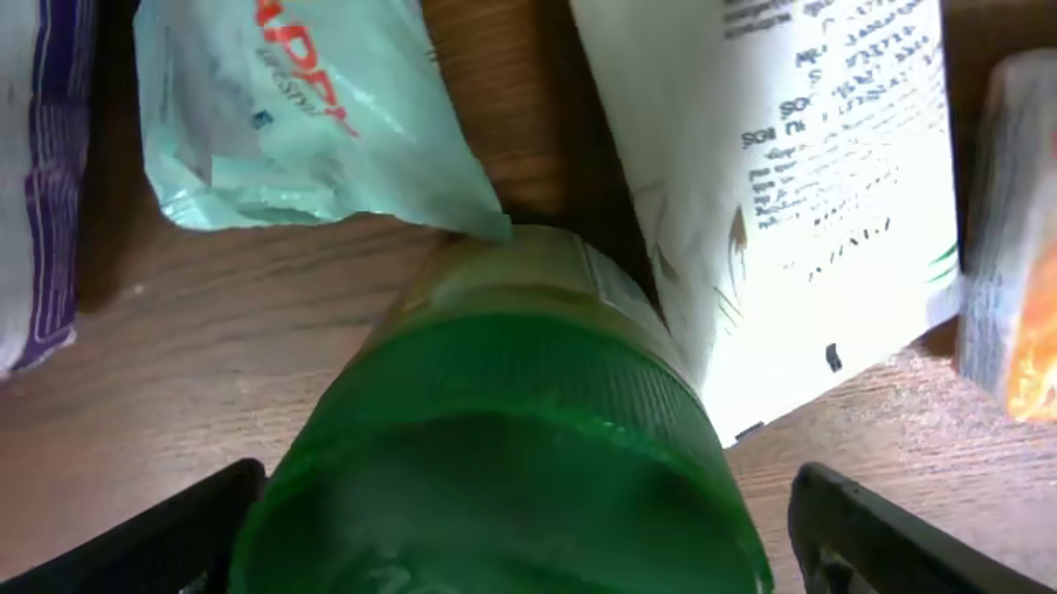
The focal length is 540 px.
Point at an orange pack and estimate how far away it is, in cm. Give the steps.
Pixel: (1016, 246)
Edge pixels: (1005, 61), (1005, 406)
Size in pixels = 406 - 61 = 345 px
True size ≈ 7.5 cm
Distance = focal length × true size / size in pixels = 540 × 7.5 / 345 = 11.7 cm
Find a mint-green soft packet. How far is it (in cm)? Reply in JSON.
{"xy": [298, 116], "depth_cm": 8.5}
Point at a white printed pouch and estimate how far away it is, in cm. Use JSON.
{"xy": [795, 182], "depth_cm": 8.7}
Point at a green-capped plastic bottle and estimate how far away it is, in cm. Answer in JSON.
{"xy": [496, 446], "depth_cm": 5.7}
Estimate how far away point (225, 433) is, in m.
0.16
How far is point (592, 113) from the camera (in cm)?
12.2
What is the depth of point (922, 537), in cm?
6.7
